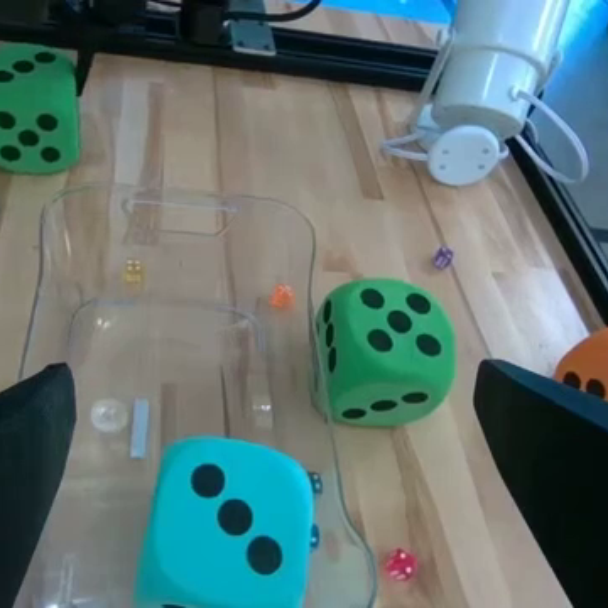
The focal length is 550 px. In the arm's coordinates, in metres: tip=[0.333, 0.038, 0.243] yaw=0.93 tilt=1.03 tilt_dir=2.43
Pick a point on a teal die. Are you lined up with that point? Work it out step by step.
Teal die: at (225, 558)
Going straight down, the gripper lands at: (214, 583)
Offset right in the picture ~ 0.005 m
Offset up in the picture ~ 0.010 m
Picture right, in the arm's axes = (cos(yaw), sin(yaw)) = (cos(0.93), sin(0.93)) = (0.598, 0.802)
Picture up, in the arm's axes = (-sin(yaw), cos(yaw)) = (-0.802, 0.598)
Move = offset right * picture right + offset up * picture up = 0.005 * (0.598, 0.802) + 0.010 * (-0.802, 0.598) = (-0.005, 0.010) m
Target = tip + move = (0.333, 0.038) + (-0.005, 0.010) = (0.328, 0.048) m
Distance to move = sqrt((-0.005)**2 + 0.010**2) = 0.011 m
Lined up (within 0.02 m)? 0.011 < 0.02, so yes
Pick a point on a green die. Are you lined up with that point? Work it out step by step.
Green die: at (385, 335)
Going straight down, the gripper lands at: (214, 583)
Offset right in the picture ~ 0.105 m
Offset up in the picture ~ 0.147 m
Picture right, in the arm's axes = (cos(yaw), sin(yaw)) = (cos(0.93), sin(0.93)) = (0.598, 0.802)
Picture up, in the arm's axes = (-sin(yaw), cos(yaw)) = (-0.802, 0.598)
Move = offset right * picture right + offset up * picture up = 0.105 * (0.598, 0.802) + 0.147 * (-0.802, 0.598) = (-0.055, 0.172) m
Target = tip + move = (0.333, 0.038) + (-0.055, 0.172) = (0.278, 0.210) m
Distance to move = sqrt((-0.055)**2 + 0.172**2) = 0.181 m
Lined up (within 0.02 m)? 0.181 >= 0.02, so no
